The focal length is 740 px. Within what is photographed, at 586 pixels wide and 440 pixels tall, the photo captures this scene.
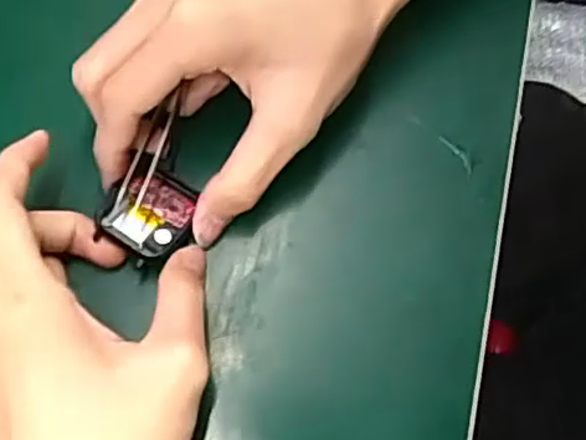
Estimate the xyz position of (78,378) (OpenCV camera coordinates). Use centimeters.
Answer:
(-7.5, 5.5, 25.5)

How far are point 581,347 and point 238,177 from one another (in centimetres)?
30.8

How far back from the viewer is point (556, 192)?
533 millimetres

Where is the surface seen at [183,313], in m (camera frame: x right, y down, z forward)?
(-0.043, 0.037, 0.286)

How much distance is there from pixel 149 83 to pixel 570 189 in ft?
1.157

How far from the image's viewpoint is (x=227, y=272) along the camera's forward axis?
33.4 cm

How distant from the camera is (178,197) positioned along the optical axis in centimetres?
33.5

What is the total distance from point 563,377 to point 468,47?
25.1 cm

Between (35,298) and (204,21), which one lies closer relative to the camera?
(35,298)

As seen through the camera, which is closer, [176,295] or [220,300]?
[176,295]

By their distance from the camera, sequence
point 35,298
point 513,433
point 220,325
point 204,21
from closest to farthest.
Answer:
point 35,298
point 204,21
point 220,325
point 513,433

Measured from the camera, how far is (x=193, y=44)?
0.953ft

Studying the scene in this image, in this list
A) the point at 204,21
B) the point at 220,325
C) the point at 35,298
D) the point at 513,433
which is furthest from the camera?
the point at 513,433

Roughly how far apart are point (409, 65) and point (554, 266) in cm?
22.1

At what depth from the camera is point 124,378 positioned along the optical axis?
10.26 inches

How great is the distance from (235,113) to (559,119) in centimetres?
30.5

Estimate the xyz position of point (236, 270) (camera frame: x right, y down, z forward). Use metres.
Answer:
(-0.026, 0.023, 0.336)

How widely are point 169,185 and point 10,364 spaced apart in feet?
0.386

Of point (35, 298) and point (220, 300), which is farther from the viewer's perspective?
point (220, 300)

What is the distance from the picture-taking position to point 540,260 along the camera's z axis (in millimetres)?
519

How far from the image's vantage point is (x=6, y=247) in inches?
10.41

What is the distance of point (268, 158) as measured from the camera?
31.4 centimetres

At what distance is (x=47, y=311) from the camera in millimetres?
257
